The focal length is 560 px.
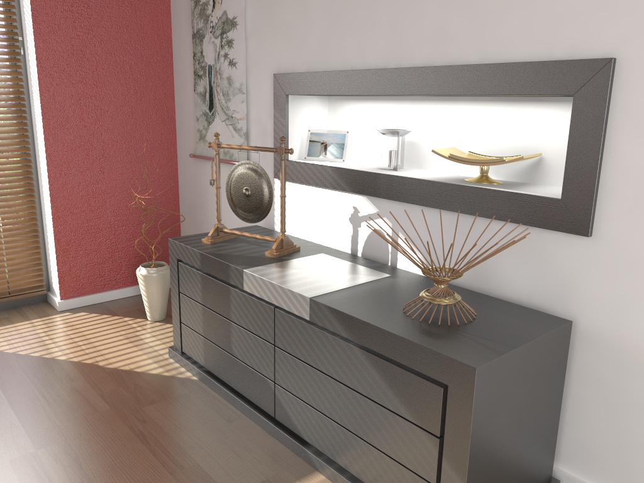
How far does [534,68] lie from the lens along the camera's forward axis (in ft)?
5.62

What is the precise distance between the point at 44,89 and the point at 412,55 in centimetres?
211

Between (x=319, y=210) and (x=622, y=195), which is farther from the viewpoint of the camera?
(x=319, y=210)

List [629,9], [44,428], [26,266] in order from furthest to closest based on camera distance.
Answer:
[26,266]
[44,428]
[629,9]

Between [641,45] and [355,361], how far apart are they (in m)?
1.19

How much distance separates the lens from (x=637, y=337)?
5.30 ft

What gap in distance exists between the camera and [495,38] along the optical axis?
1.82 m

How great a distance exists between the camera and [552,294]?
1.80 metres

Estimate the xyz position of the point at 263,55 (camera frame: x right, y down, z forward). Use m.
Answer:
(-0.29, -0.93, 2.79)

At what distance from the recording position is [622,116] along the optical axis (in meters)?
1.56

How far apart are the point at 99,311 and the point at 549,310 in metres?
2.58

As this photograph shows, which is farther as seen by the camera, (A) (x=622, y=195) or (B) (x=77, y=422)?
(B) (x=77, y=422)

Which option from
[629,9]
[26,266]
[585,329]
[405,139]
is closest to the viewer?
[629,9]

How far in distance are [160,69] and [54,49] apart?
2.02ft

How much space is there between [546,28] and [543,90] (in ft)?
0.60

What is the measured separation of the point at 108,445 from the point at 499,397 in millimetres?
1419

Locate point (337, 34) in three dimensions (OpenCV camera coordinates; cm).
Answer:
(7, -88, 237)

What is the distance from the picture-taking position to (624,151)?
5.15 ft

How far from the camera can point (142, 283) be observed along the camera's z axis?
3.12 metres

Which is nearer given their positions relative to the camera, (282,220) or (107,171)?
(282,220)

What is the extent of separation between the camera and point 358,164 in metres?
2.60

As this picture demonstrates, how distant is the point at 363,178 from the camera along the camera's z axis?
2.35 meters

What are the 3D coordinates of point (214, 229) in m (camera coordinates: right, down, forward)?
(-0.49, -0.06, 2.57)
